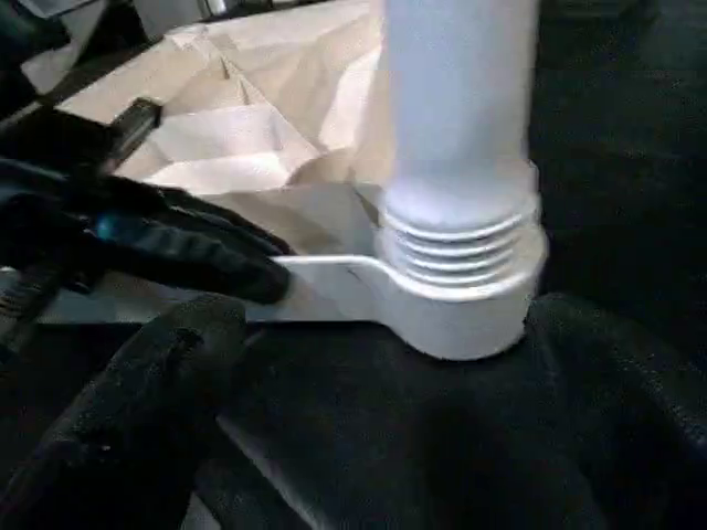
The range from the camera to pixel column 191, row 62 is 41 cm.
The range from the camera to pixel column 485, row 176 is 14 cm.
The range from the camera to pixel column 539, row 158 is 26 cm.
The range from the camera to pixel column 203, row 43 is 43 cm.
